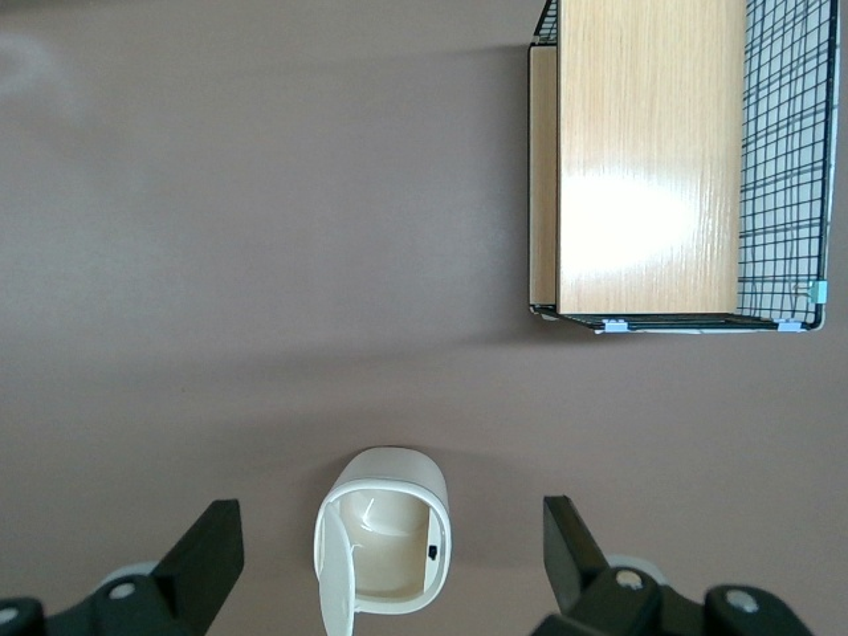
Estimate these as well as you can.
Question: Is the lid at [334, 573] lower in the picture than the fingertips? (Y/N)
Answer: Y

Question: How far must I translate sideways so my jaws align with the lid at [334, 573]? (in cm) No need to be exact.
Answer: left by 8

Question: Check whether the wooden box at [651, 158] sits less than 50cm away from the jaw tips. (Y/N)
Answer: Y

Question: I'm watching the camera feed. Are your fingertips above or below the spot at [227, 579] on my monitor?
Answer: above

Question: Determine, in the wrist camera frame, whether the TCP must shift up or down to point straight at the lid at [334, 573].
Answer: down

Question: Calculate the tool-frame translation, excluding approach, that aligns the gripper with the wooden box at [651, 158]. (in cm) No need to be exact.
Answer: right by 20 and up by 16

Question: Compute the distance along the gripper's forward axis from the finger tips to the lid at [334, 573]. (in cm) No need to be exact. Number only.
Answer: 30

